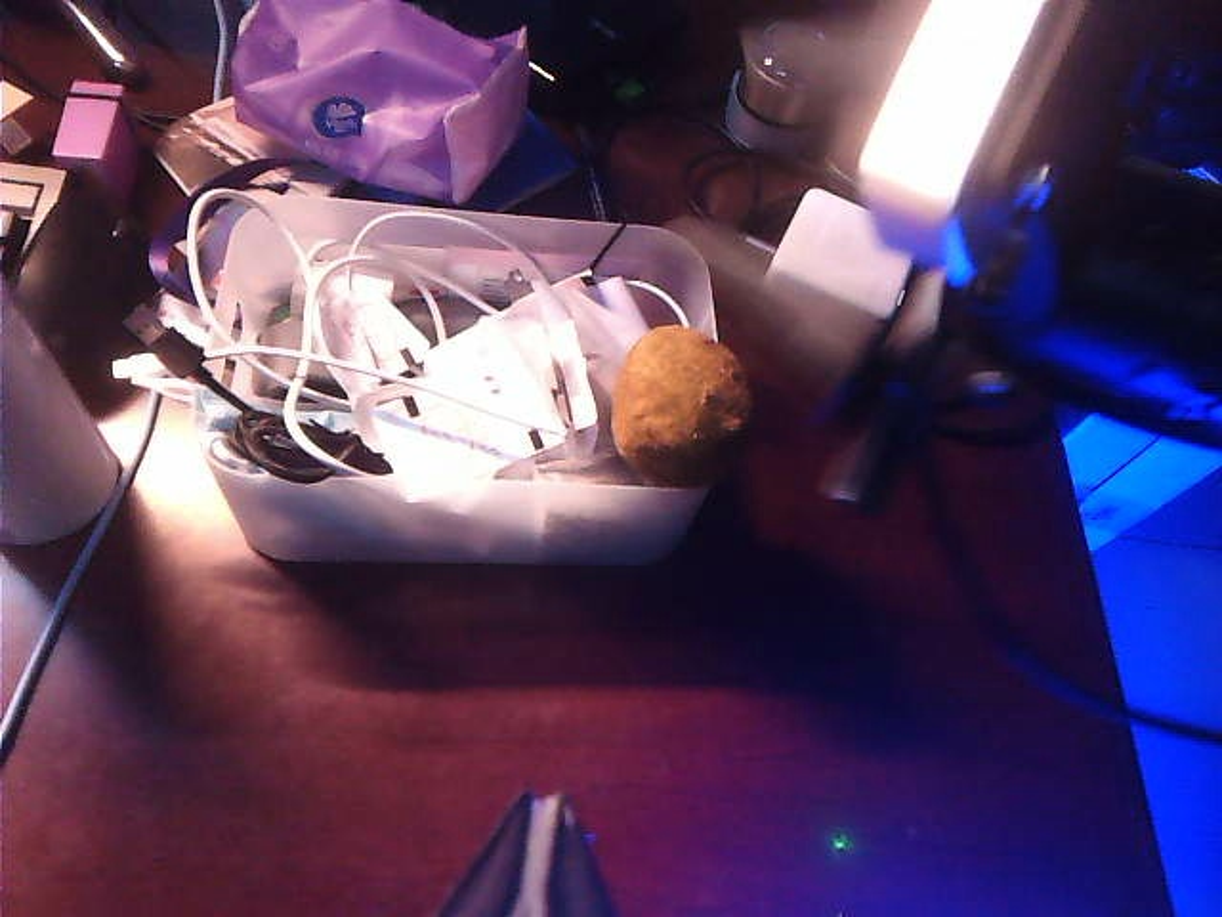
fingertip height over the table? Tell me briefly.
The drop is 300mm.
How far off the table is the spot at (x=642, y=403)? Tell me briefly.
It's 111mm up.
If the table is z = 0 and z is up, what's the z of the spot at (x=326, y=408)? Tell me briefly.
It's 72mm up.
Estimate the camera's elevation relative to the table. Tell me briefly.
It's 401mm up.
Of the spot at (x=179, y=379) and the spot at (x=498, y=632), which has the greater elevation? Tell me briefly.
It's the spot at (x=179, y=379).
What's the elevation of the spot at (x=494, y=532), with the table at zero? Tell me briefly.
Its height is 35mm.
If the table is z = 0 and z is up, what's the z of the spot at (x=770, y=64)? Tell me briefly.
Its height is 61mm.
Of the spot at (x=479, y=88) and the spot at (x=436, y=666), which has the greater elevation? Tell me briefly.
The spot at (x=479, y=88) is higher.
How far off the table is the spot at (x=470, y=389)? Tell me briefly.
It's 76mm up.
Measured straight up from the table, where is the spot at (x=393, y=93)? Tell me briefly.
It's 76mm up.
